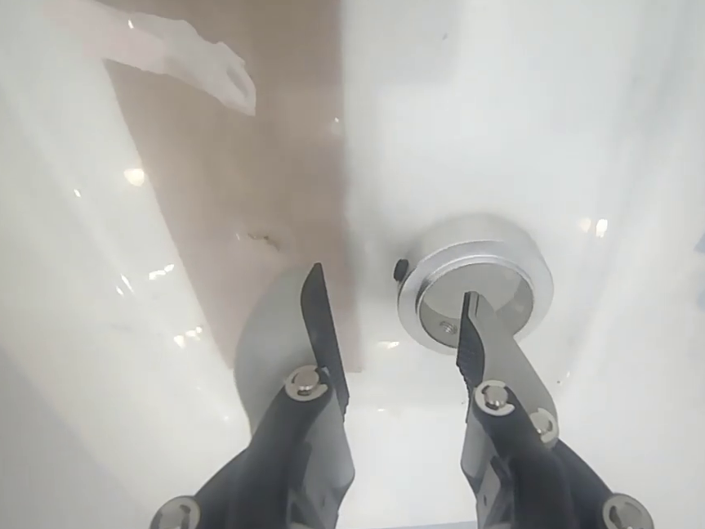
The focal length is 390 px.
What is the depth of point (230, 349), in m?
0.16
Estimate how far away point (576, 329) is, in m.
0.15
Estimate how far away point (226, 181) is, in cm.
11.2
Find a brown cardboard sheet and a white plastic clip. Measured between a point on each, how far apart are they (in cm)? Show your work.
Brown cardboard sheet: at (226, 144), depth ≈ 10.5 cm
White plastic clip: at (173, 49), depth ≈ 8.9 cm
Offset in the image plane ≈ 1.8 cm
Depth offset = 10.5 − 8.9 = 1.6 cm
Straight-line distance = √(offset in the image plane² + depth offset²) = √(1.8² + 1.6²) = 2.4 cm
